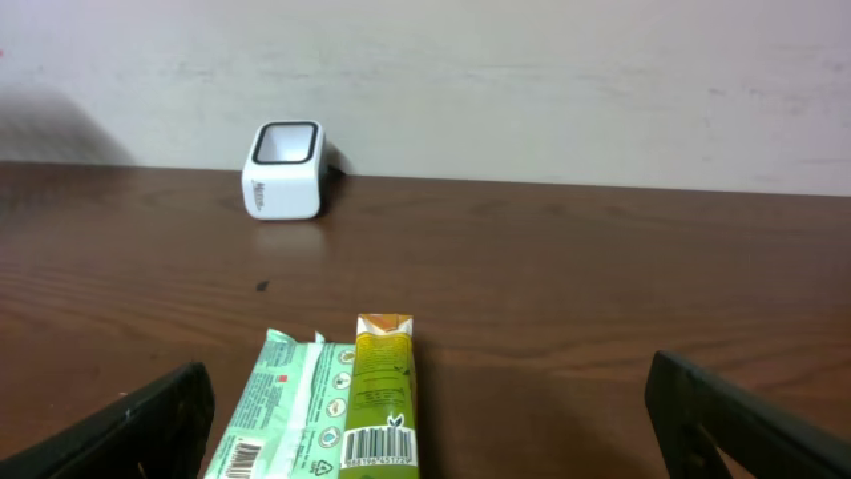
What is the lateral distance, with direction, from the gripper tips to the green packet near (279, 445) (millimetres)?

Left by 80 mm

What vertical offset, in the gripper frame, lies between the green packet near (279, 445) and the gripper's approach axis (millimetres)?

Down by 135 mm

Does the TCP fall short of the green packet near (279, 445) after 200 mm along its heading?

No

